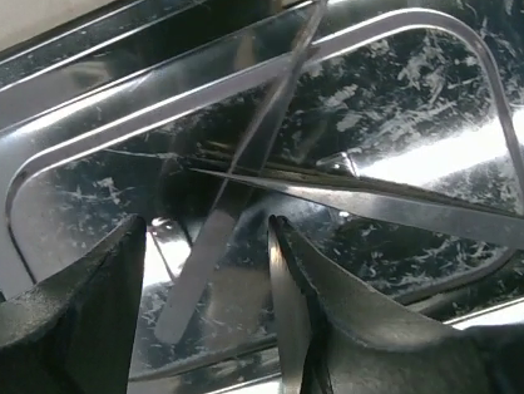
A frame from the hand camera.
Moving straight along its axis, the tool tip reaches the level of the small shiny rectangular steel tray at pixel (465, 74) after 0.03 metres.
To be in line with the small shiny rectangular steel tray at pixel (465, 74), the fingertips should slide 0.08 metres right.
